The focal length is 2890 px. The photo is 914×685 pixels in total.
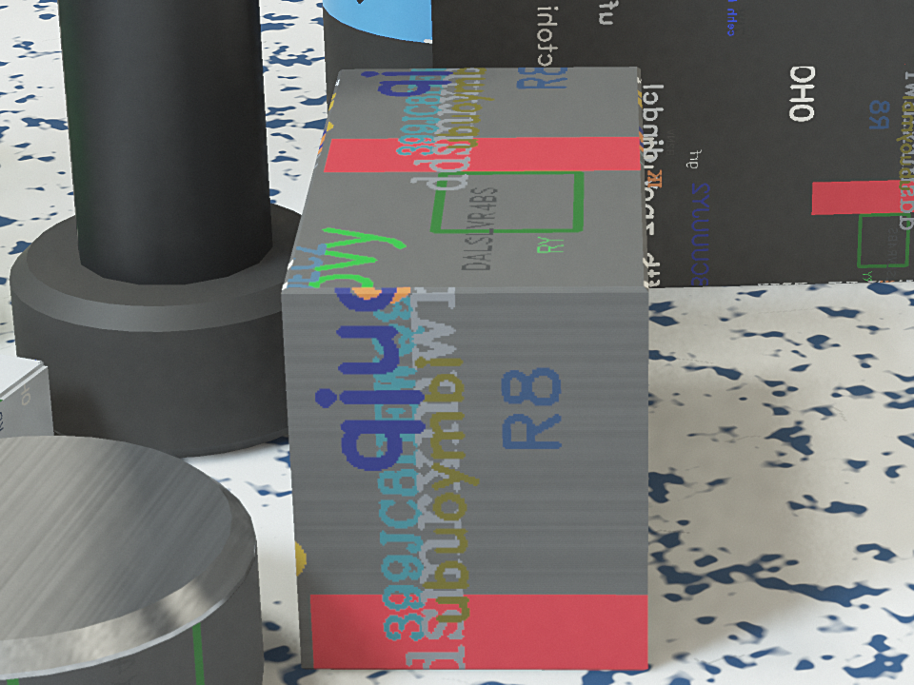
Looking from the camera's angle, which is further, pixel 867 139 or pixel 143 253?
pixel 867 139

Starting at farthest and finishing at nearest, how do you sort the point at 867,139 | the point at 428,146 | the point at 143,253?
the point at 867,139, the point at 143,253, the point at 428,146

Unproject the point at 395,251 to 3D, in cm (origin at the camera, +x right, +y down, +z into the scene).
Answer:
(-1.1, -1.6, 51.1)

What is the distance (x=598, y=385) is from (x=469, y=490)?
0.031m

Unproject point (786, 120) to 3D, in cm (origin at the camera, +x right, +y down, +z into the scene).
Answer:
(7.6, -5.2, 66.9)

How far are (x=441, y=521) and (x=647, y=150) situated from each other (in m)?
0.182

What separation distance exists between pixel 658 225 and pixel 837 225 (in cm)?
4.2

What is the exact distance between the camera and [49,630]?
0.473m

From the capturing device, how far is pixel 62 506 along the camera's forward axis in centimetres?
51.4

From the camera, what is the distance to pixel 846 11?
65.9 centimetres

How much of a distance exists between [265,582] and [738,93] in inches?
7.13

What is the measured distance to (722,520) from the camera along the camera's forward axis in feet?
1.896

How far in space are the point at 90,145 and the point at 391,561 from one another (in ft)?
0.430

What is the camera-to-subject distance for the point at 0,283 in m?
0.700

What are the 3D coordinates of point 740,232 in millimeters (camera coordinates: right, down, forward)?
(67, -26, 681)

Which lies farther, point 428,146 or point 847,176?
point 847,176

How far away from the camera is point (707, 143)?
67.1cm

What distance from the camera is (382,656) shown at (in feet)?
1.725

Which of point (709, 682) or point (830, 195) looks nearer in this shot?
point (709, 682)

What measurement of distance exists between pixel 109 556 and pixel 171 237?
120 mm

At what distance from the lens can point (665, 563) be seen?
22.13 inches

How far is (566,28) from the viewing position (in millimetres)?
660

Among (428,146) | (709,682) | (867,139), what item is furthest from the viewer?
(867,139)
